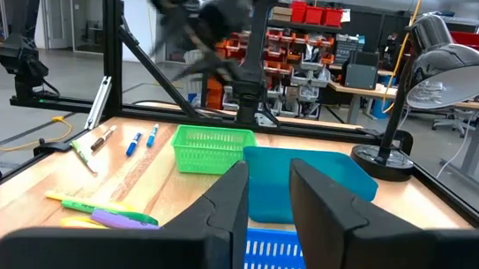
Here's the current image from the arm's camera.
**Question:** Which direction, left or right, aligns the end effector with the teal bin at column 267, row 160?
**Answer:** Right.

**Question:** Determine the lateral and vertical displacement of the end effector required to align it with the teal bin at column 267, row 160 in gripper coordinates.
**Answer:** Right by 39 mm; down by 181 mm.

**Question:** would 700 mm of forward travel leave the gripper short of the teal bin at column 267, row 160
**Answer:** No.

